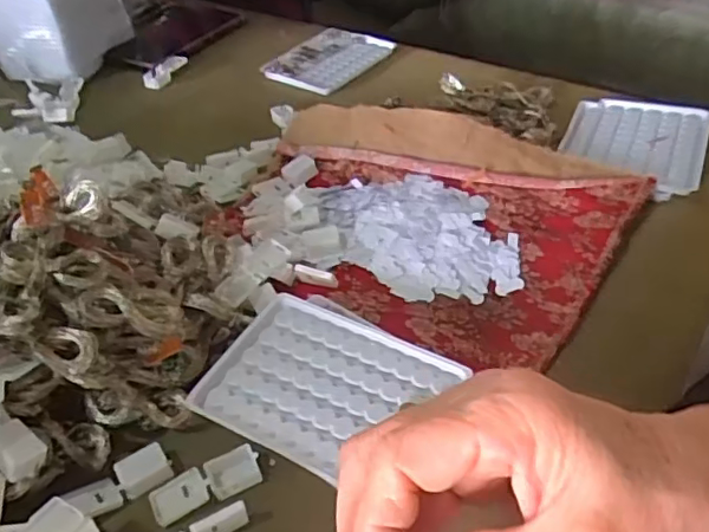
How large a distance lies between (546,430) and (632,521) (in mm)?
34

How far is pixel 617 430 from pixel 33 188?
316 mm

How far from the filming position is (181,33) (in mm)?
1086

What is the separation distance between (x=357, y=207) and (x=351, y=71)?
10.79 inches

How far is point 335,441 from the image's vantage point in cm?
33.7

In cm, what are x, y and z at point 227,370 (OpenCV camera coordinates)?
(-7.2, 5.9, 37.2)

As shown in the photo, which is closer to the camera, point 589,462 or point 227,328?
point 589,462

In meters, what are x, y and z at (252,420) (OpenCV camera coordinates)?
(-0.054, 0.082, 0.349)

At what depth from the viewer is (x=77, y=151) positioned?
1.771 ft

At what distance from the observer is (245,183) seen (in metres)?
0.54

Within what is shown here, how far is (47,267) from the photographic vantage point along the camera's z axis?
0.35 m

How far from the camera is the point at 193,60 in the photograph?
0.74 meters

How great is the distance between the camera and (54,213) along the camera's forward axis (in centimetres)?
36.8

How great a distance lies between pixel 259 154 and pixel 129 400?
10.61 inches

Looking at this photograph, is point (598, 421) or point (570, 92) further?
point (570, 92)

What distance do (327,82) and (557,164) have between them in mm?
279

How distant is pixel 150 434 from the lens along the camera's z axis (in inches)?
14.48

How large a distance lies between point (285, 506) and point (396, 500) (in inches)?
6.30

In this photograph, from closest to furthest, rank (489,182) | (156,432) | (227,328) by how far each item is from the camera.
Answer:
1. (156,432)
2. (227,328)
3. (489,182)

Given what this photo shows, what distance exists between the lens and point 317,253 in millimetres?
460

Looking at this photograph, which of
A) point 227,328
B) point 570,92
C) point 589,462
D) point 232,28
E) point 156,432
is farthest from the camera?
point 232,28

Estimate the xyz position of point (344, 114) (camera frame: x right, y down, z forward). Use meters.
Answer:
(-0.008, -0.125, 0.543)

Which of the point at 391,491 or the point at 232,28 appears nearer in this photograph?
the point at 391,491
